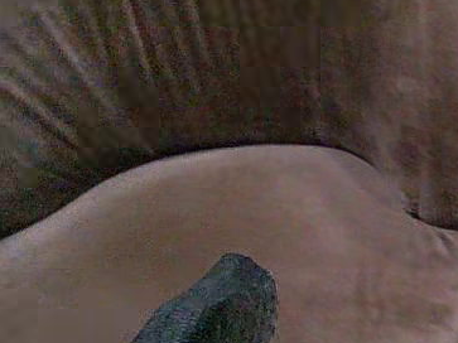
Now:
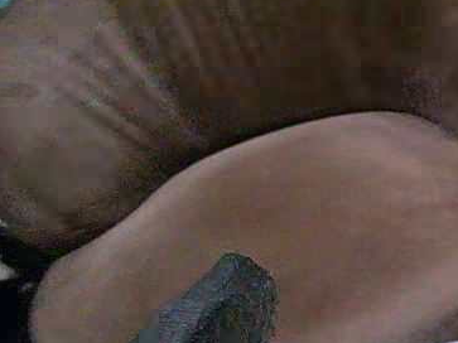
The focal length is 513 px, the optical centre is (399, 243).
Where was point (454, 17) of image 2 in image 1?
[403, 80]
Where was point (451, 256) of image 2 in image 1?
out of view
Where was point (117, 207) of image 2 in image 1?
[32, 206]
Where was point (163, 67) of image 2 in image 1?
[104, 61]
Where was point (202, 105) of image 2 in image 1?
[145, 108]
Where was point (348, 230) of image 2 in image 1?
hidden
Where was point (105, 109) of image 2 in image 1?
[30, 98]
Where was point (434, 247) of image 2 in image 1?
out of view
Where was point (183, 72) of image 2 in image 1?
[126, 70]
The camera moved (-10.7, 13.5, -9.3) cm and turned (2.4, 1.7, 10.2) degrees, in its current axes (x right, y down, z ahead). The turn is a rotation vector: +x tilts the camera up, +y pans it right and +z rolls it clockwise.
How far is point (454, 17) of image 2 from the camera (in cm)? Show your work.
In image 1: (403, 80)
Lens distortion: small
With the camera's turn undone = (403, 80) rotated by (-2.4, -1.7, -10.2) degrees = (361, 106)
Shift in x = 361 - 454 = -93 px
Pixels from centre = 361 - 399 = -38 px
Depth = (focal length · move right - pixels from centre · move ahead) / shift = (513 · (-10.7) - (-38) · (-9.3)) / (-93) = (-5489.1 - 353.4) / (-93) = -5842.5 / (-93) = 62.8 cm
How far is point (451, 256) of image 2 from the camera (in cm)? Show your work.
In image 1: out of view, so can't triangulate
Depth by eye ≈ 58.3 cm
